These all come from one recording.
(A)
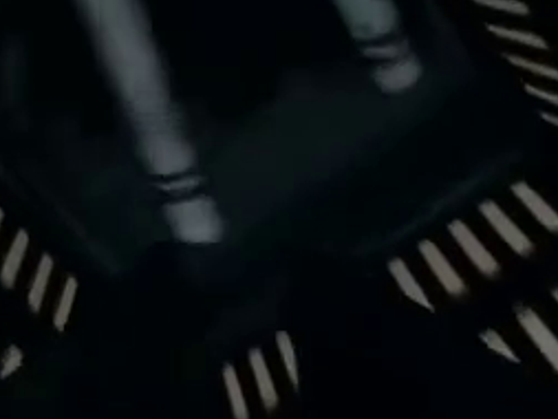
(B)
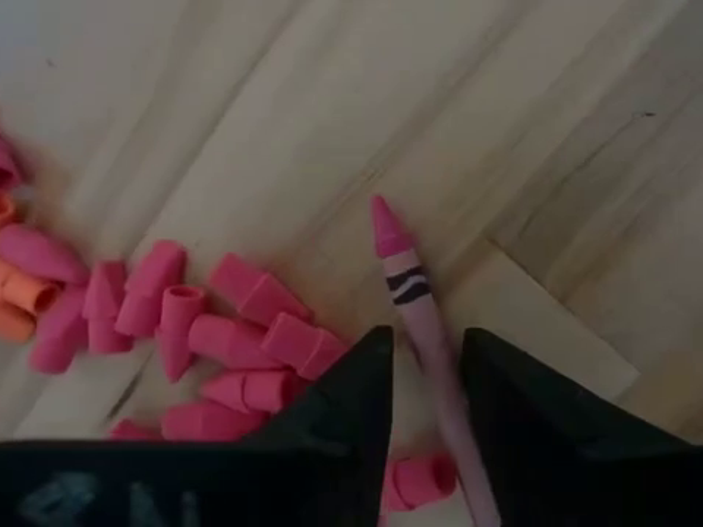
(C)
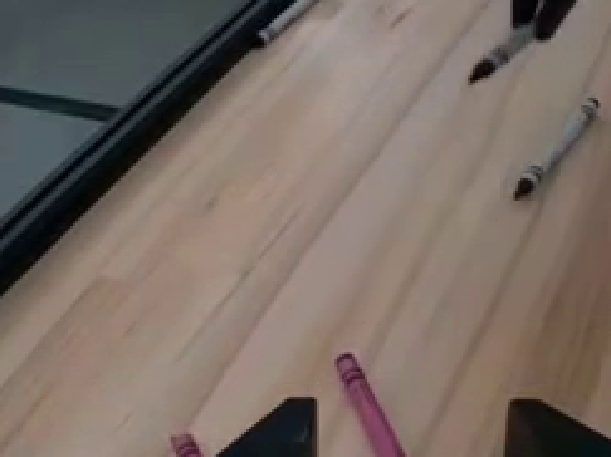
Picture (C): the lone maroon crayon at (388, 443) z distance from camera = 293 millimeters
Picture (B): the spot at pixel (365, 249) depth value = 102 millimeters
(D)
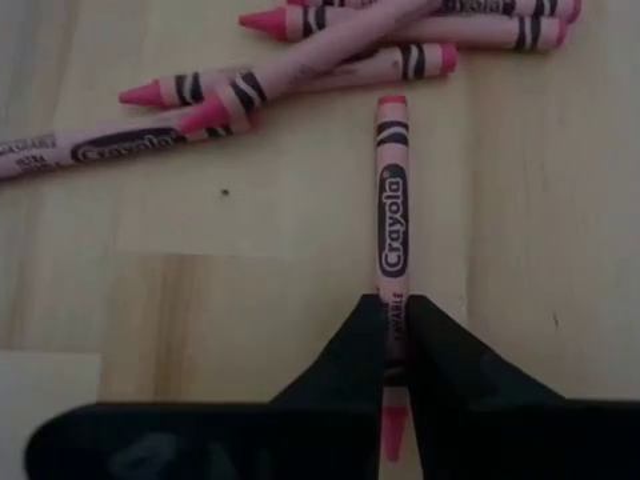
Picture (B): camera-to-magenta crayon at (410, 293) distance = 98 millimeters
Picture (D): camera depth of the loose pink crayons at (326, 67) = 106 millimeters
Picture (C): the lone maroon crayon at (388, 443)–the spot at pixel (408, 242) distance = 119 millimeters
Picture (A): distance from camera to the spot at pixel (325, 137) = 137 millimeters
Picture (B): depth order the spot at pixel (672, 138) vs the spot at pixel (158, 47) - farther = the spot at pixel (158, 47)
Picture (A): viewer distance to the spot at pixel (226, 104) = 131 millimeters
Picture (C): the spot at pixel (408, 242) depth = 386 millimeters
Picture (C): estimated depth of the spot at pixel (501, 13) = 548 millimeters
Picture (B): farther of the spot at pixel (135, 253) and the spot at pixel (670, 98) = the spot at pixel (135, 253)
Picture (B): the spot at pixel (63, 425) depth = 134 millimeters
